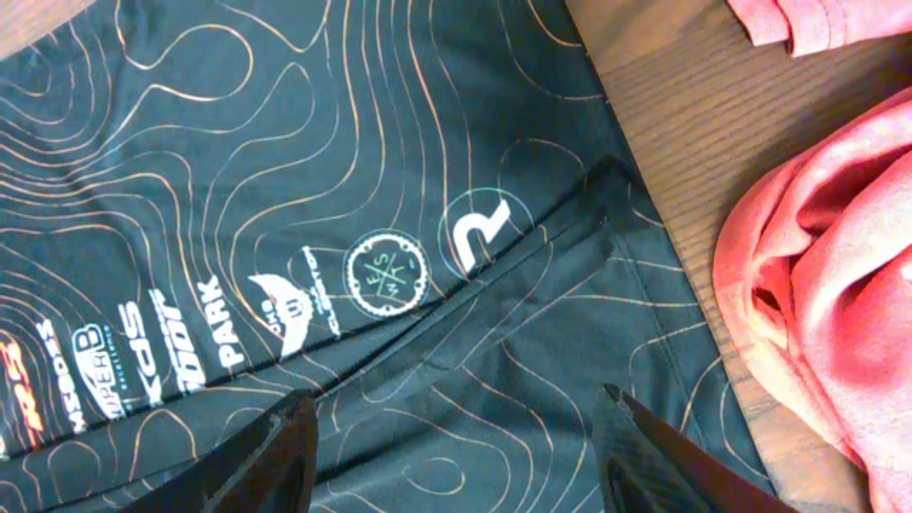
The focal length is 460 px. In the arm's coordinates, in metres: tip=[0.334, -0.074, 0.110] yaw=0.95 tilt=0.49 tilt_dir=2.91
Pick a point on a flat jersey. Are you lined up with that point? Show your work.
Flat jersey: pixel (358, 143)
Going straight down, the gripper lands at: (505, 334)
Gap right in the picture ≈ -0.072 m
Gap up in the picture ≈ 0.092 m
Picture right, in the arm's axes = (cos(yaw), sin(yaw)) = (cos(0.95), sin(0.95)) = (0.582, 0.813)
Picture up, in the arm's axes = (-sin(yaw), cos(yaw)) = (-0.813, 0.582)
Move = gap right × picture right + gap up × picture up = -0.072 × (0.582, 0.813) + 0.092 × (-0.813, 0.582) = (-0.117, -0.005) m
Goal = tip + move = (0.334, -0.074) + (-0.117, -0.005) = (0.217, -0.079) m
Length of the move = √((-0.117)² + (-0.005)²) = 0.117 m
Lined up (within 0.02 m)? 0.117 ≥ 0.02, so no
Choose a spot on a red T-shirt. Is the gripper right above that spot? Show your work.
Red T-shirt: pixel (827, 287)
Going straight down, the gripper lands at: (505, 334)
Gap right in the picture ≈ 0.117 m
Gap up in the picture ≈ 0.025 m
Picture right, in the arm's axes = (cos(yaw), sin(yaw)) = (cos(0.95), sin(0.95)) = (0.582, 0.813)
Picture up, in the arm's axes = (-sin(yaw), cos(yaw)) = (-0.813, 0.582)
Move = gap right × picture right + gap up × picture up = 0.117 × (0.582, 0.813) + 0.025 × (-0.813, 0.582) = (0.048, 0.110) m
Goal = tip + move = (0.334, -0.074) + (0.048, 0.110) = (0.382, 0.036) m
Length of the move = √(0.048² + 0.110²) = 0.120 m
Lined up (within 0.02 m)? 0.120 ≥ 0.02, so no
